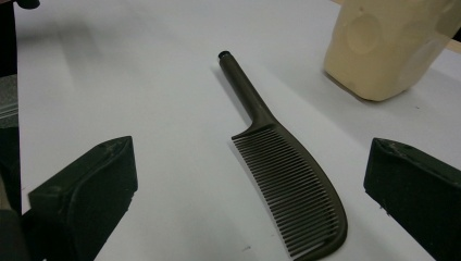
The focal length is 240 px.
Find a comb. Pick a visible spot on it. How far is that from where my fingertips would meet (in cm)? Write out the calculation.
Where the fingertips would meet: at (248, 143), depth ≈ 11.2 cm
Comb: at (297, 188), depth ≈ 16.9 cm
Forward = object depth - fingertip depth = 16.9 - 11.2 = 5.7 cm
Right of the fingertips ≈ 3.9 cm
Down from the fingertips ≈ 3.5 cm
Distance = √(forward² + right² + down²) = √(5.7² + 3.9² + 3.5²) = 7.7 cm
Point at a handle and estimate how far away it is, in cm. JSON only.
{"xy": [260, 113], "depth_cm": 21.3}
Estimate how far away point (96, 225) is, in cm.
6.3
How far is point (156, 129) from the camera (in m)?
0.217
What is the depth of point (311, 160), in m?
0.181
